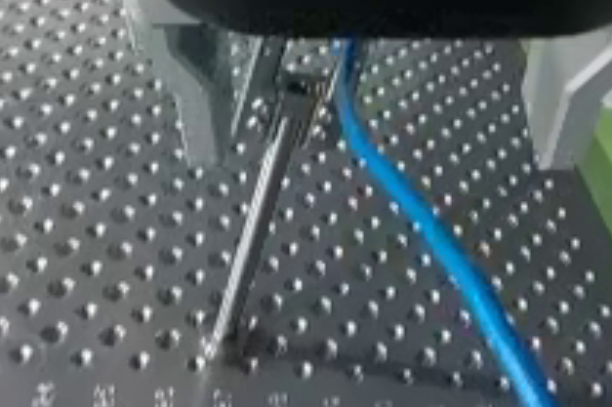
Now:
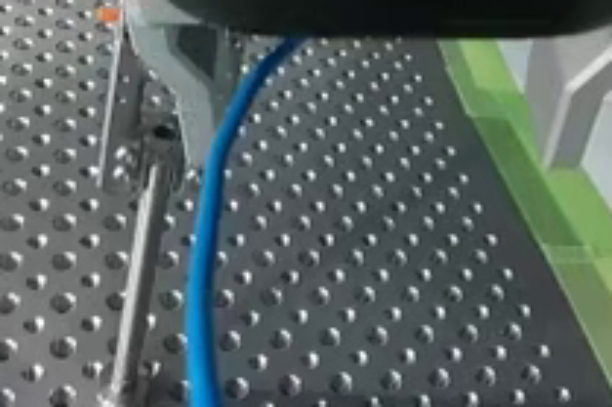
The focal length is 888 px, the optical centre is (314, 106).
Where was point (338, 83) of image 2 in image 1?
[428, 85]
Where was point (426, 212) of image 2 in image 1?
[510, 210]
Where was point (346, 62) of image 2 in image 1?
[437, 67]
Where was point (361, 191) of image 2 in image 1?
[448, 186]
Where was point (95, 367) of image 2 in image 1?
[197, 316]
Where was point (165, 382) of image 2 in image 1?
[263, 335]
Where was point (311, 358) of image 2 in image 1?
[397, 331]
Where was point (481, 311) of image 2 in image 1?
[562, 308]
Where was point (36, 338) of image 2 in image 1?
[145, 285]
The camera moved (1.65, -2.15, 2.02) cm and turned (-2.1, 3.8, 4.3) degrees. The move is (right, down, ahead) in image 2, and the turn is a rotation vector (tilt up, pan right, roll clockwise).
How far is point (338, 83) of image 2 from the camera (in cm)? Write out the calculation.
In image 1: (428, 85)
Lens distortion: small
Without the rotation = (428, 85) rotated by (2.1, -3.8, -4.3) degrees = (366, 46)
Shift in y = 46 - 83 = -37 px
Pixels from centre = 46 - 106 = -60 px
Depth = (focal length * move down - pixels from centre * move ahead) / shift = (888 * (-2.15) - (-60) * 2.02) / (-37) = (-1909.2 - (-121.2)) / (-37) = -1788 / (-37) = 48.3 cm
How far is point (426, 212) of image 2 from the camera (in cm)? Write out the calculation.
In image 1: (510, 210)
Lens distortion: small
Without the rotation = (510, 210) rotated by (2.1, -3.8, -4.3) degrees = (454, 164)
Shift in y = 164 - 212 = -48 px
Pixels from centre = 164 - 106 = 58 px
Depth = (focal length * move down - pixels from centre * move ahead) / shift = (888 * (-2.15) - 58 * 2.02) / (-48) = (-1909.2 - 117.16) / (-48) = -2026.36 / (-48) = 42.2 cm
